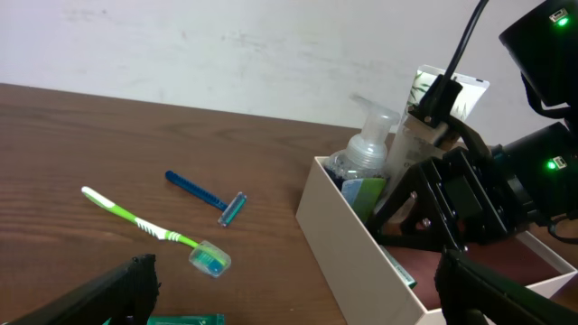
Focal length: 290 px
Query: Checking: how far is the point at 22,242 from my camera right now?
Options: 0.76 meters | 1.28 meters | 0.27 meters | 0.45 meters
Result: 0.27 meters
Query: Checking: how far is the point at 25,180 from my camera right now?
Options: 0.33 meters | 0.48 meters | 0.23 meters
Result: 0.33 meters
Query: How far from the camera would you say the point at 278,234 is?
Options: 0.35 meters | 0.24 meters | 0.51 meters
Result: 0.35 meters
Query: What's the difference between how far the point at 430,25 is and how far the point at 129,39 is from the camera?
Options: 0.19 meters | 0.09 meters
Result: 0.09 meters
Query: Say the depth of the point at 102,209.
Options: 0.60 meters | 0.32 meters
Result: 0.32 meters
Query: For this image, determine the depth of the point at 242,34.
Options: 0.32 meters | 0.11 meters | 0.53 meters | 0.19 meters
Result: 0.53 meters
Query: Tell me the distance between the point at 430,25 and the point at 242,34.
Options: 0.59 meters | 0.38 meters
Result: 0.38 meters
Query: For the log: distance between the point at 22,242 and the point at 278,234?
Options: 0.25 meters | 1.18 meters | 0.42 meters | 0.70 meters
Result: 0.25 meters
